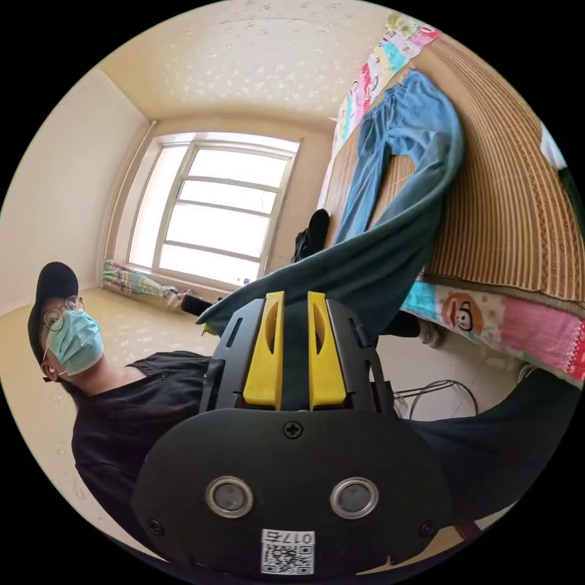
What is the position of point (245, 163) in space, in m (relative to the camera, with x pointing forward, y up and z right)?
(1.657, 1.657, -0.578)

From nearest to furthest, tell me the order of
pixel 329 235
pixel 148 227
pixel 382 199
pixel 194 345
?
pixel 382 199
pixel 329 235
pixel 194 345
pixel 148 227

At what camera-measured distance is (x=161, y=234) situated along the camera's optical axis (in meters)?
1.735

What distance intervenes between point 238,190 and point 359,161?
66.95 inches

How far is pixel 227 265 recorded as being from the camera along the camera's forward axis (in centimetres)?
186.1

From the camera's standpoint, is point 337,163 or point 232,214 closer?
point 337,163

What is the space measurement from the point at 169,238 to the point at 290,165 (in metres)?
1.708

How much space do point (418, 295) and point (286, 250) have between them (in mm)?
1608

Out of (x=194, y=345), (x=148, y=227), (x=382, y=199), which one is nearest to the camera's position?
(x=382, y=199)

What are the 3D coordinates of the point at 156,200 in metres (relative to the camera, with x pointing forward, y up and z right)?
(1.648, 1.352, -1.853)

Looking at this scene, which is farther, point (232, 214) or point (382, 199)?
point (232, 214)

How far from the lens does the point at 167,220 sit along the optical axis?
5.599 ft

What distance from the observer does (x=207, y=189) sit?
1679mm

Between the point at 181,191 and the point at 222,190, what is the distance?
0.582m

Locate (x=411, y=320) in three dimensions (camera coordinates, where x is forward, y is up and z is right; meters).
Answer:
(0.668, -0.094, 0.537)

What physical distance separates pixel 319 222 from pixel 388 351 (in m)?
0.977

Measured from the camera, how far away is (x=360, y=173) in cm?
47.8

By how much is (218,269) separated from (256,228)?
0.641 meters

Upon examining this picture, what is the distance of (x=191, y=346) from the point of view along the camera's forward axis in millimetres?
1228

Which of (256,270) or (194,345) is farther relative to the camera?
(256,270)

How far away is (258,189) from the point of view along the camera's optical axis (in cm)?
172.2

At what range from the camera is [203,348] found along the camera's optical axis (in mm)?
1271

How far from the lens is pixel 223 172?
1.659 meters
